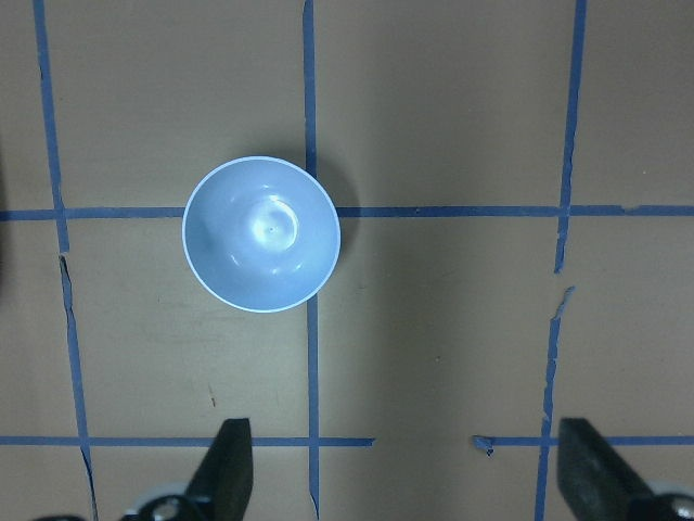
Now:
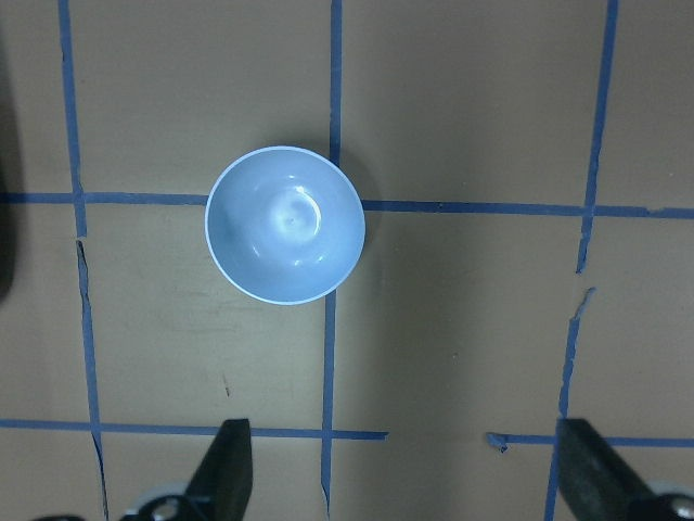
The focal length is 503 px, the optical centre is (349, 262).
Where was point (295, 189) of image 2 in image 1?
[271, 198]
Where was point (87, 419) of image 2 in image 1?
[75, 434]
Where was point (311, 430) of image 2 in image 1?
[298, 438]
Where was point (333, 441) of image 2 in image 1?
[320, 448]
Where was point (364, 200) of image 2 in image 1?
[341, 207]
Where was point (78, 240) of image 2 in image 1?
[61, 256]
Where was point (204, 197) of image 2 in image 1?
[182, 209]
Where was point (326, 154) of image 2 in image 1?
[302, 163]
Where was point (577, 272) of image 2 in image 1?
[556, 272]
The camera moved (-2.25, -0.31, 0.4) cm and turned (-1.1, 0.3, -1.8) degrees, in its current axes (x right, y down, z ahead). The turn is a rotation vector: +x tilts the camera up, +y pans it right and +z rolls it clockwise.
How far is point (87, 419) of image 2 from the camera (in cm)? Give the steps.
Match in image 1: (75, 434)
Lens distortion: small
Without the rotation = (75, 434) rotated by (1.1, -0.3, 1.8) degrees = (68, 415)
Shift in x = 68 - 87 = -19 px
Pixels from centre = 68 - 349 = -281 px
Depth = (focal length × move right - pixels from centre × move ahead) / shift = (503 × (-2.25) - (-281) × 0.4) / (-19) = (-1131.75 - (-112.4)) / (-19) = -1019.35 / (-19) = 53.6 cm
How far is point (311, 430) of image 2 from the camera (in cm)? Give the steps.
Match in image 1: (298, 438)
Lens distortion: small
Without the rotation = (298, 438) rotated by (1.1, -0.3, 1.8) degrees = (290, 426)
Shift in x = 290 - 311 = -21 px
Pixels from centre = 290 - 349 = -59 px
Depth = (focal length × move right - pixels from centre × move ahead) / shift = (503 × (-2.25) - (-59) × 0.4) / (-21) = (-1131.75 - (-23.6)) / (-21) = -1108.15 / (-21) = 52.8 cm
